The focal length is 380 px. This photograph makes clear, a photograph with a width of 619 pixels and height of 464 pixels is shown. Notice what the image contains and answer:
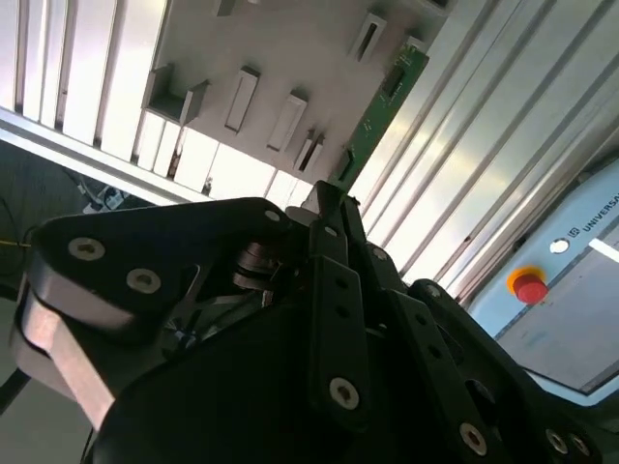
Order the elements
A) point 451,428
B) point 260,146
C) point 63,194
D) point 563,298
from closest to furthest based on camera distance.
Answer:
point 451,428 → point 260,146 → point 563,298 → point 63,194

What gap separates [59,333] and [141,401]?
27 mm

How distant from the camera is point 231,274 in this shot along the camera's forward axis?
111mm

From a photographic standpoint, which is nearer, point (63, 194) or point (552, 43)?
point (552, 43)

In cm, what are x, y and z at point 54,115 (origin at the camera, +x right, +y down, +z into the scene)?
(-25.3, -11.4, 37.9)

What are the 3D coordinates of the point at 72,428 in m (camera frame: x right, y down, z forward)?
(-0.975, 0.825, 1.564)

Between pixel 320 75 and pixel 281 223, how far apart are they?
0.256 metres

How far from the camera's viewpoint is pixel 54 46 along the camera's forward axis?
0.345 metres

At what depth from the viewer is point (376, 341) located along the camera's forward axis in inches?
3.67

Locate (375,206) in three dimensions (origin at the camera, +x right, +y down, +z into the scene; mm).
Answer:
(71, -24, 404)

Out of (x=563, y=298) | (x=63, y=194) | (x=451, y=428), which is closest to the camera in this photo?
(x=451, y=428)

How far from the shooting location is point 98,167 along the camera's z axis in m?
0.405

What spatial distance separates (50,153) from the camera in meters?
0.397

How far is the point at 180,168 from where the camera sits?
39.9cm

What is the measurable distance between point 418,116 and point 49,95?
0.355 metres

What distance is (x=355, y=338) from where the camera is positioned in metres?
0.079

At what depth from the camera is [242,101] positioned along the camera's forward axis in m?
0.344

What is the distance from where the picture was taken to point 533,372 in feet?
1.540

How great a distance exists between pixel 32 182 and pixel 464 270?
4.905 ft

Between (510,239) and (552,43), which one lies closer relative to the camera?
(552,43)

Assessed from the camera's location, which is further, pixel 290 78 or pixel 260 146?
pixel 260 146

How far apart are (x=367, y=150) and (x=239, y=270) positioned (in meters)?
0.082

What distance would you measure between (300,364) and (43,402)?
197.2cm
